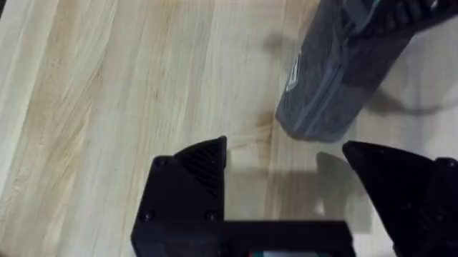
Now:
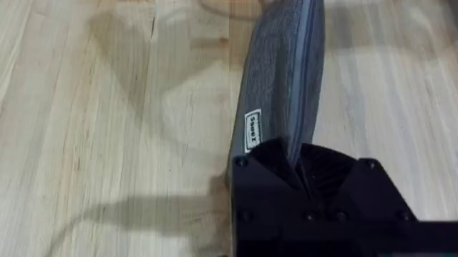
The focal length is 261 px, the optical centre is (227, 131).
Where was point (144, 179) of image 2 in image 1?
[203, 109]
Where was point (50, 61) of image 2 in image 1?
[138, 14]
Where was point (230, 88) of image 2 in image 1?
[282, 36]
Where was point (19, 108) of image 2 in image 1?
[117, 51]
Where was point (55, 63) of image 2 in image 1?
[142, 16]
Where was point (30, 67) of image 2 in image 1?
[124, 19]
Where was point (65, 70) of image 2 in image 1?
[149, 21]
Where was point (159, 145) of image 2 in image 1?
[217, 84]
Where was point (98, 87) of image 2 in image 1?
[172, 35]
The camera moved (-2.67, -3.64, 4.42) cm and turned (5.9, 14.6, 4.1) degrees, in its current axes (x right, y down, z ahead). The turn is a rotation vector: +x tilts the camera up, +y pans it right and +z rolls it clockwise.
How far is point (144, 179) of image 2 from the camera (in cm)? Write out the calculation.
Match in image 1: (203, 109)
Lens distortion: small
Without the rotation = (203, 109) rotated by (-5.9, -14.6, -4.1) degrees = (132, 140)
Parallax in y = 140 - 179 = -39 px
Pixels from centre = 140 - 131 = 9 px
Depth = (focal length * move down - pixels from centre * move ahead) / parallax = (261 * (-3.64) - 9 * 4.42) / (-39) = (-950.04 - 39.78) / (-39) = -989.82 / (-39) = 25.4 cm
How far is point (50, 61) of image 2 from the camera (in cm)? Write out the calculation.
Match in image 1: (138, 14)
Lens distortion: small
Without the rotation = (138, 14) rotated by (-5.9, -14.6, -4.1) degrees = (52, 41)
Parallax in y = 41 - 61 = -20 px
Pixels from centre = 41 - 131 = -90 px
Depth = (focal length * move down - pixels from centre * move ahead) / parallax = (261 * (-3.64) - (-90) * 4.42) / (-20) = (-950.04 - (-397.8)) / (-20) = -552.24 / (-20) = 27.6 cm
